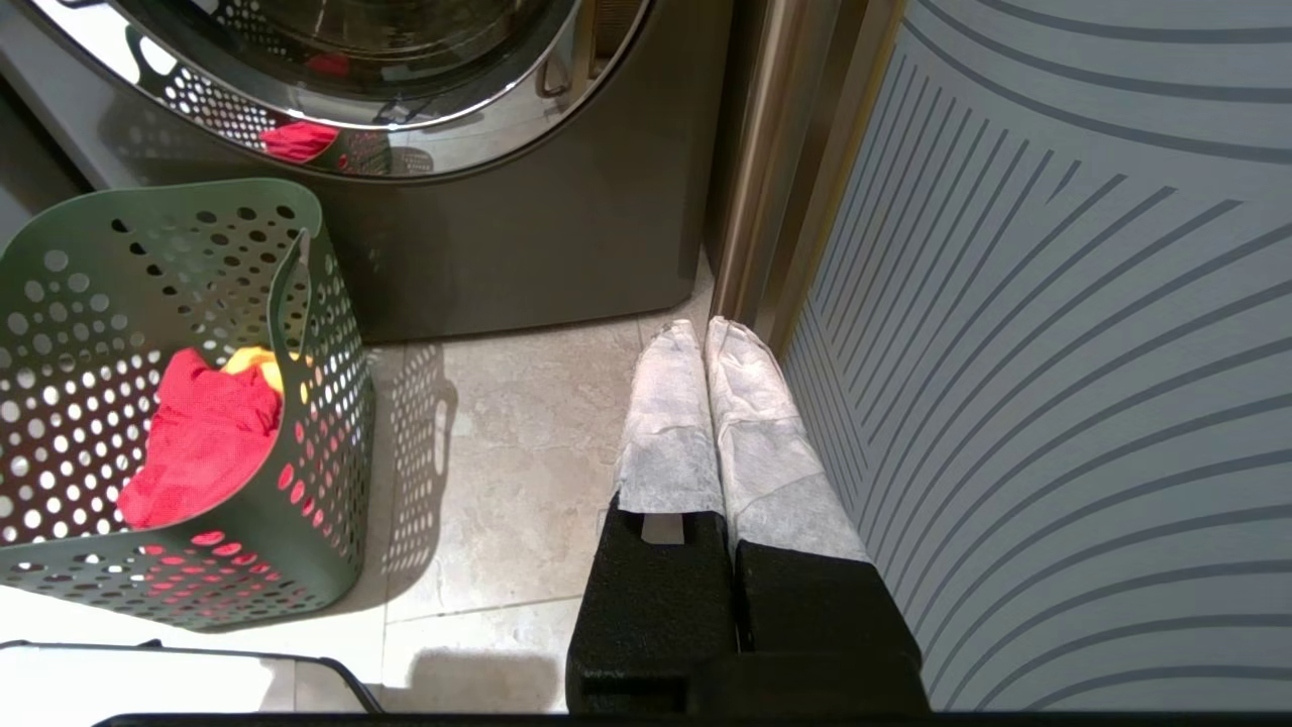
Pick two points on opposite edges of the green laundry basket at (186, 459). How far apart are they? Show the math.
Actual size ≈ 43.5 cm
Edge pixels: (186, 185), (186, 627)
Size in pixels = 627 − 185 = 442 px
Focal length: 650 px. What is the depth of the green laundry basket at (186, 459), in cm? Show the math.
Depth = focal length × actual size ÷ size in pixels = 650 × 43.5 ÷ 442 = 64.0 cm
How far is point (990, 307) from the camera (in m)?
0.24
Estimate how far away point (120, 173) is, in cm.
65.3
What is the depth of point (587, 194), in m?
0.74
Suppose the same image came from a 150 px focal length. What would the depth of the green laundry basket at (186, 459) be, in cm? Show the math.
Depth = focal length × actual size ÷ size in pixels = 150 × 43.5 ÷ 442 = 14.8 cm
